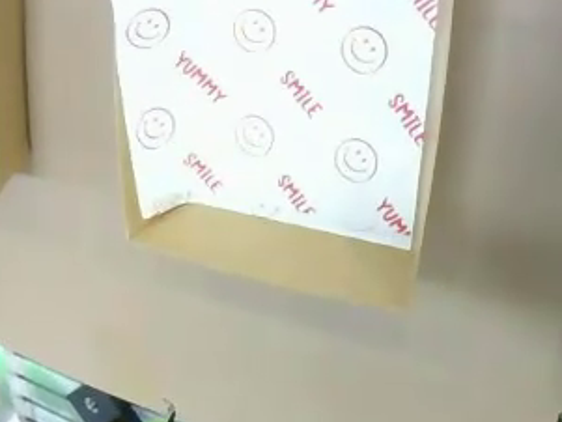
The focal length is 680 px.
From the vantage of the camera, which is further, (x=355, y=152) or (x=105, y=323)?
(x=105, y=323)

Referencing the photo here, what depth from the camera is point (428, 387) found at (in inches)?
11.13

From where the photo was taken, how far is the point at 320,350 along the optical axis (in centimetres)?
30.3

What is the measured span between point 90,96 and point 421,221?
17.0cm

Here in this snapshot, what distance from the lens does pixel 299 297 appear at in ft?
0.975

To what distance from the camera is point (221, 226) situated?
11.54 inches

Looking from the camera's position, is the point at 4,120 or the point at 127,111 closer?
the point at 127,111

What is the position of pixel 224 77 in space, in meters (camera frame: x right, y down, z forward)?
(-0.023, -0.055, 0.274)

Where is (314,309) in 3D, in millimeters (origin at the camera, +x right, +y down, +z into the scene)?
(14, 43, 296)

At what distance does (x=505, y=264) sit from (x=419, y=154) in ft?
0.176

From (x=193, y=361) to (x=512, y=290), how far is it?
17.0 centimetres

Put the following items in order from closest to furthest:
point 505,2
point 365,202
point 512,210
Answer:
point 505,2
point 512,210
point 365,202

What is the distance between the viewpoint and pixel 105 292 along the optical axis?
0.354 meters

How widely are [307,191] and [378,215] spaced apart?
0.032 m

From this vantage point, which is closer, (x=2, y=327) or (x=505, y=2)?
(x=505, y=2)

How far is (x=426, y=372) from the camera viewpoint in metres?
0.281

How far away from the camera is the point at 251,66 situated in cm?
26.7

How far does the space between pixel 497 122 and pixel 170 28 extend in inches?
5.17

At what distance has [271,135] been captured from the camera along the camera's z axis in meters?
0.276

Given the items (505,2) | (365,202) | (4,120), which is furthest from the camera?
(4,120)

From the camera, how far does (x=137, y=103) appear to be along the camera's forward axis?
0.893 ft

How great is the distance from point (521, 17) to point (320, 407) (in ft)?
0.656

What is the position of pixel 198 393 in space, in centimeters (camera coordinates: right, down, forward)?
(-4.5, 9.6, 34.9)
